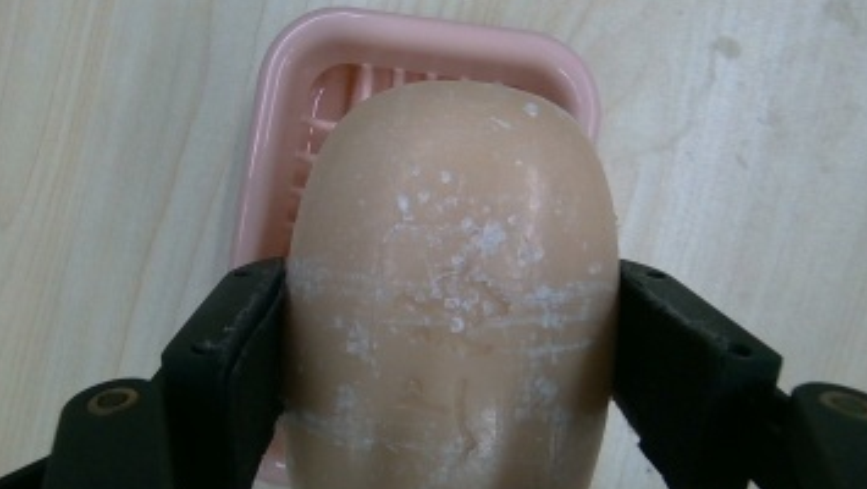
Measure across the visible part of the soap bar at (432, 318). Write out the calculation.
Actual size ≈ 5.1 cm
Edge pixels: (286, 315), (611, 322)
Apparent size = √((611 − 286)² + (322 − 315)²) = 325 px
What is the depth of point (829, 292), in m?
0.153
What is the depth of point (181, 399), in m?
0.068
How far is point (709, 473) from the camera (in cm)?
7.1
